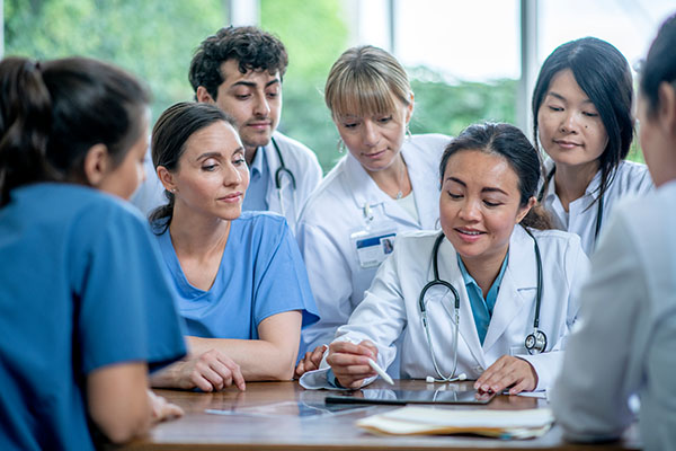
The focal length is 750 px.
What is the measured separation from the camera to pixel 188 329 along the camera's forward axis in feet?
6.60

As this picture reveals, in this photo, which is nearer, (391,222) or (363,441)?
(363,441)

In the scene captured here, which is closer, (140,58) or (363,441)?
(363,441)

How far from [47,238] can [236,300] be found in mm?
939

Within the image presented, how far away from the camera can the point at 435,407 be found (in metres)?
1.50

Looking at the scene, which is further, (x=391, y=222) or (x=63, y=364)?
(x=391, y=222)

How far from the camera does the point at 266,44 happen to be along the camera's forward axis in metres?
2.67

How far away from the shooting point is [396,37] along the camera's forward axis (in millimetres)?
4785

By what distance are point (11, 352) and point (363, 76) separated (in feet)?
5.00

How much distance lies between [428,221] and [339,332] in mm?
729

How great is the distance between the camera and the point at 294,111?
5254 millimetres

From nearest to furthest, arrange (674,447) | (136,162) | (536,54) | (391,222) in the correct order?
(674,447), (136,162), (391,222), (536,54)

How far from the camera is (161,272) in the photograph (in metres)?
1.27

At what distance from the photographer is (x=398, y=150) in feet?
8.20

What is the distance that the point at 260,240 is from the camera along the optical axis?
215cm

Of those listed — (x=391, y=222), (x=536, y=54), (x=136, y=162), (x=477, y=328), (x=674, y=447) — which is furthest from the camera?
(x=536, y=54)

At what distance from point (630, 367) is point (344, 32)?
4528mm

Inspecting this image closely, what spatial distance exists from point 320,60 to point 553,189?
10.8 ft

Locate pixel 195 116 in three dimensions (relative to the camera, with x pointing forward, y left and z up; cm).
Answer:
(213, 41, 31)

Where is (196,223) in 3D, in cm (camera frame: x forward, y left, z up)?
(212, 40, 0)

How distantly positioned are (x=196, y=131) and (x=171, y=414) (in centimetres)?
94

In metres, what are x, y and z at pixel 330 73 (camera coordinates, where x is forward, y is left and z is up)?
(2.48, 0.02, 0.50)

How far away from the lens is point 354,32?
5.25m
